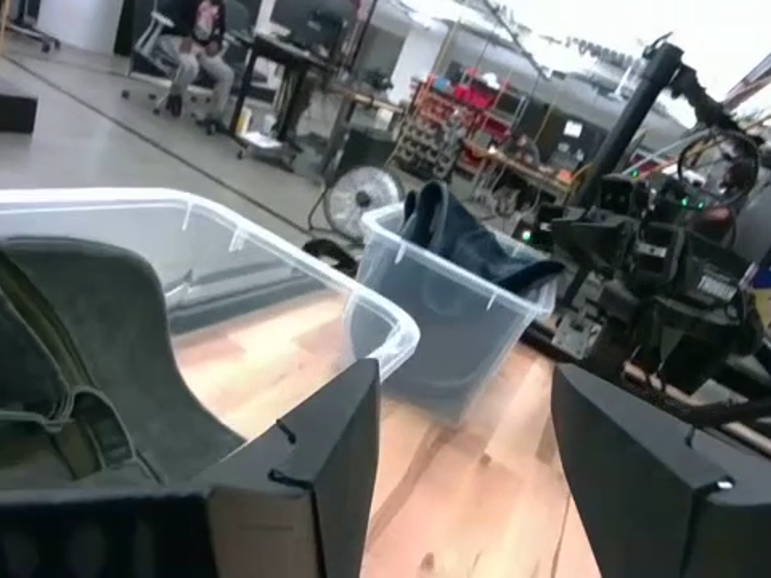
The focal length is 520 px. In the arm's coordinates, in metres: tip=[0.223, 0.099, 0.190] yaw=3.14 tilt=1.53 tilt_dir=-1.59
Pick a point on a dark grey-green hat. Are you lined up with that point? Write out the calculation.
Dark grey-green hat: at (20, 370)
Going straight down, the gripper lands: below the image
Gap right in the image ≈ -0.158 m
Gap up in the image ≈ 0.114 m
Image right, in the arm's axes = (cos(yaw), sin(yaw)) = (cos(3.14), sin(3.14)) = (-1.000, 0.002)
Image up, in the arm's axes = (-sin(yaw), cos(yaw)) = (-0.002, -1.000)
Move = gap right · image right + gap up · image up = -0.158 · (-1.000, 0.002) + 0.114 · (-0.002, -1.000) = (0.158, -0.114) m
New position = tip + move = (0.223, 0.099) + (0.158, -0.114) = (0.381, -0.015) m
Distance to move = √(0.158² + (-0.114)²) = 0.195 m
Lined up (within 0.02 m)? 0.195 ≥ 0.02, so no
